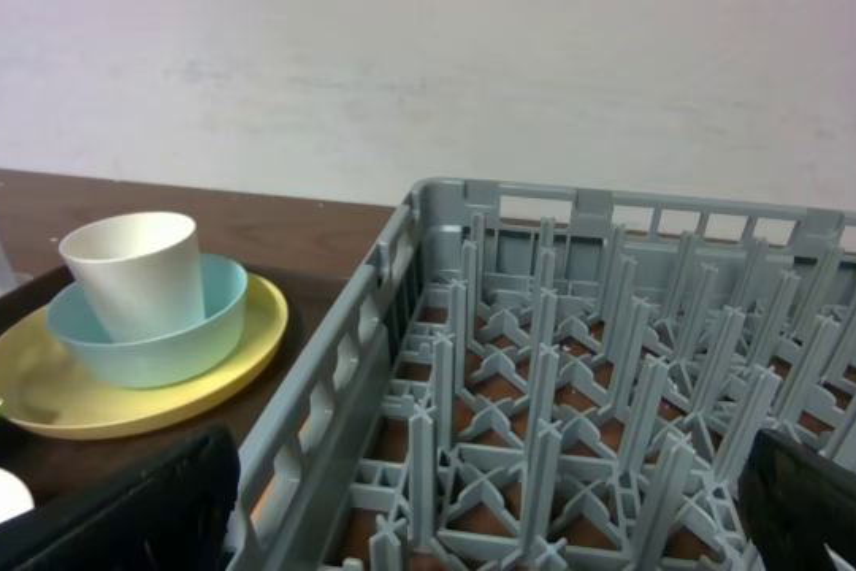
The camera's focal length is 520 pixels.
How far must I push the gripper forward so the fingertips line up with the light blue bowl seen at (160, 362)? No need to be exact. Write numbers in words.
Nineteen centimetres.
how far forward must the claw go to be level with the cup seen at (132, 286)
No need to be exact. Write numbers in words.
Twenty-one centimetres.
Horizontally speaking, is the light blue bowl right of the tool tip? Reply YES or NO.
NO.
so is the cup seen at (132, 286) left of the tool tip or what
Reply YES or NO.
YES.
